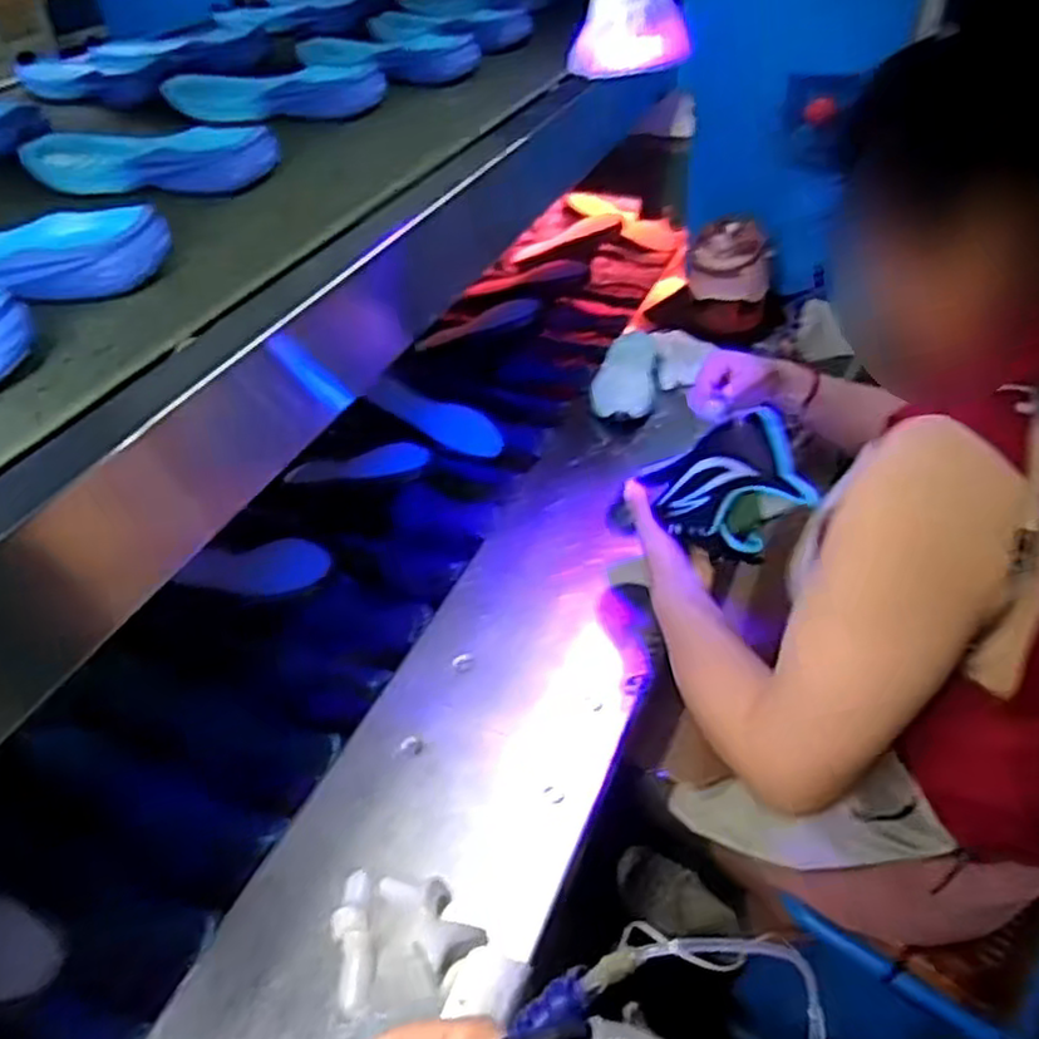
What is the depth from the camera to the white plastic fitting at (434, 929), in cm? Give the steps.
Opposite edges: (380, 879), (444, 978)
Real span across the line of sight ≈ 8.9 cm
Span in pixels = √((444 − 380)² + (978 − 879)²) = 118 px
Focal length ≈ 860 px
Distance from the camera = focal length × real span ÷ span in pixels = 860 × 8.9 ÷ 118 = 64.9 cm
